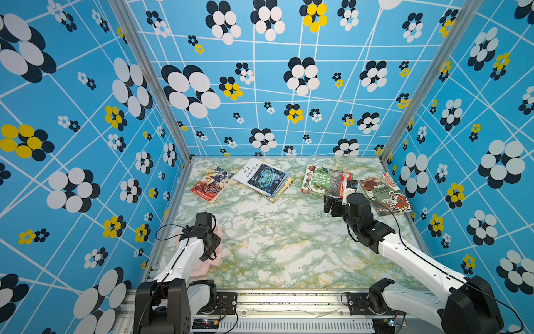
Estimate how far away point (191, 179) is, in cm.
112.7
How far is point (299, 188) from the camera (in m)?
1.08
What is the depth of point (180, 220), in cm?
97.0
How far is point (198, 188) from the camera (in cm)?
107.0
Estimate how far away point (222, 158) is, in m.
1.23
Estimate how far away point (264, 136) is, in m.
1.16
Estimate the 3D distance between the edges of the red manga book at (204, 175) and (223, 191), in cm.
15.9
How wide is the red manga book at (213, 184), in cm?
20.2
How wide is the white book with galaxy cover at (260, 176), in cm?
17.7
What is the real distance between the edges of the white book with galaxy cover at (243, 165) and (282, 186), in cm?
26.0
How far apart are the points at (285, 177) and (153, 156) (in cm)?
63.9
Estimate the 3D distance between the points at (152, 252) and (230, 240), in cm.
36.2
